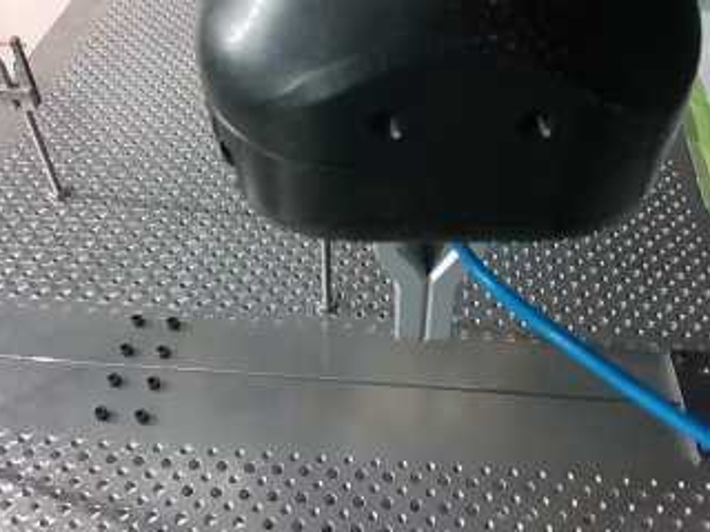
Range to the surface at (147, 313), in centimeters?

Around 58.5 centimeters

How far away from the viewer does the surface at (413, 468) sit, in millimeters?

Around 489 millimeters

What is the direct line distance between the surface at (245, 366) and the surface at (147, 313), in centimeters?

Around 10.4 centimeters

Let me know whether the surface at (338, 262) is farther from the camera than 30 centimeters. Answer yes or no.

Yes

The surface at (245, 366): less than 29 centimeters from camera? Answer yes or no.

No

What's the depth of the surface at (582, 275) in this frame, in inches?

Around 24.4 inches

